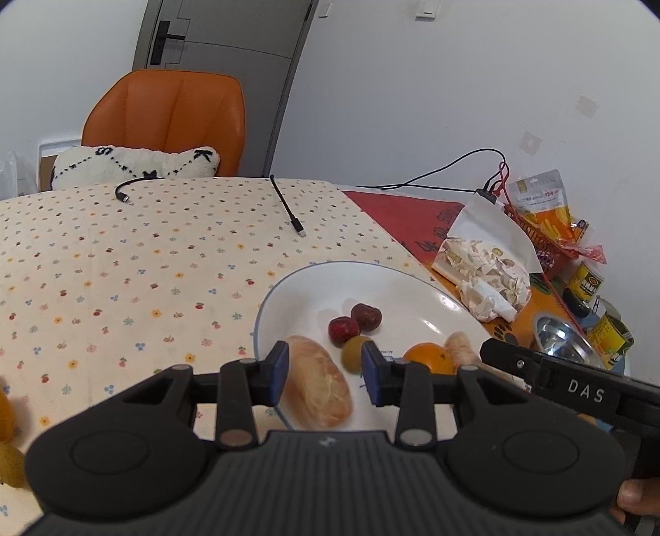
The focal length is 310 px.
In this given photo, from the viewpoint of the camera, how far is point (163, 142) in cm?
71.4

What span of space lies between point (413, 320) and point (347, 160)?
108.8 cm

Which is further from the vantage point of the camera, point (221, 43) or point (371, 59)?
point (221, 43)

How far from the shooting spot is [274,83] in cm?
146.7

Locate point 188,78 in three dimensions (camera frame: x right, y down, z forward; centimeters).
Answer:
(-39.0, -55.8, 67.2)

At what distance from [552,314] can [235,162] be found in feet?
2.389

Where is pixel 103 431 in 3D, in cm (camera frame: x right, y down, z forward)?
(-5.2, 3.6, 5.0)

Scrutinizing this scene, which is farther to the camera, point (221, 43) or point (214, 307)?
point (221, 43)

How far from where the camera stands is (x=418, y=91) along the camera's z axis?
0.886 meters

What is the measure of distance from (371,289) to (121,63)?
62.79 inches

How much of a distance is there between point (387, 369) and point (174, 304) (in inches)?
7.44

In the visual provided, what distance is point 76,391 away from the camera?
0.138 meters

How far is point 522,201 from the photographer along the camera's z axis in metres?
0.627

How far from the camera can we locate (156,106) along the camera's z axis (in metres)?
0.656

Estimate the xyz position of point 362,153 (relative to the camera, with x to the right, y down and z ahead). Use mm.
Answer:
(144, -487, 1156)

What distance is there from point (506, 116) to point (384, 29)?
0.669 meters

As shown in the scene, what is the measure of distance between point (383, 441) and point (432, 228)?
53.8 centimetres

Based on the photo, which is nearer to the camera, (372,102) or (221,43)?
(372,102)

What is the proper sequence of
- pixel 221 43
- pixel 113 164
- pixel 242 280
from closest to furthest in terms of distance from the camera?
pixel 242 280
pixel 113 164
pixel 221 43

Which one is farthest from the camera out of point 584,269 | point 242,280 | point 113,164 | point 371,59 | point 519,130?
point 371,59

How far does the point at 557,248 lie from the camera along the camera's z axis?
0.513 m

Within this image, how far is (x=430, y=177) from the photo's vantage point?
3.033 ft

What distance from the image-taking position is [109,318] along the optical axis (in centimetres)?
19.4
